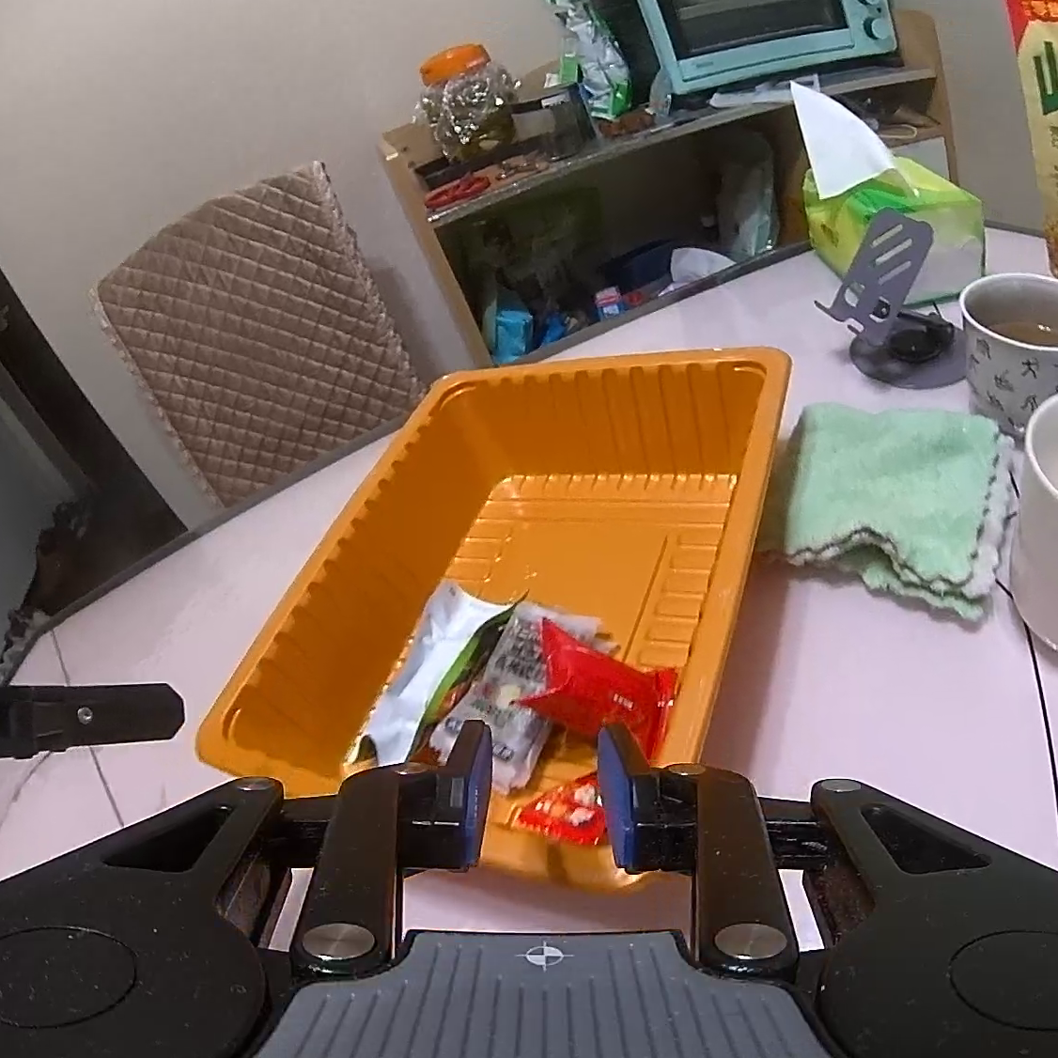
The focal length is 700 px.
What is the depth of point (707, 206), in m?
1.217
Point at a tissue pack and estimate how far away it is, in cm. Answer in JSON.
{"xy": [894, 211], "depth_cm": 34.6}
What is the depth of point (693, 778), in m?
0.094
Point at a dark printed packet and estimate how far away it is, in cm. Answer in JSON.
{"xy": [518, 673], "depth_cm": 30.0}
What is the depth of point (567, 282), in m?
1.209
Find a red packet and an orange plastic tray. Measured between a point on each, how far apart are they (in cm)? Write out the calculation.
Red packet: pixel (593, 687), depth ≈ 26.3 cm
Orange plastic tray: pixel (377, 503), depth ≈ 36.7 cm
Gap in the image plane ≈ 13.4 cm
Depth gap = 36.7 - 26.3 = 10.4 cm
Straight-line distance = √(gap in the image plane² + depth gap²) = √(13.4² + 10.4²) = 17.0 cm
